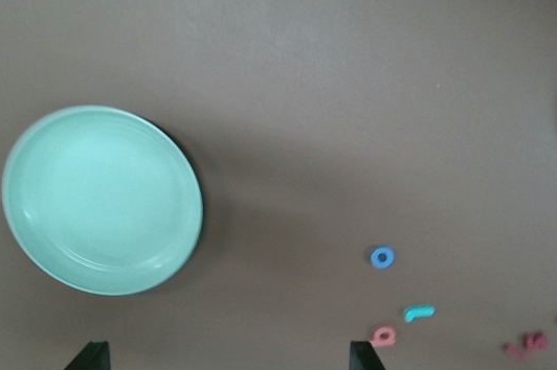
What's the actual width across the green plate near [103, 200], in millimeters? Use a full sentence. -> The green plate near [103, 200] measures 200 mm across.
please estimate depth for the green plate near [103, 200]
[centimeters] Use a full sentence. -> Along the camera's viewing axis, the green plate near [103, 200] is 42.6 cm out.
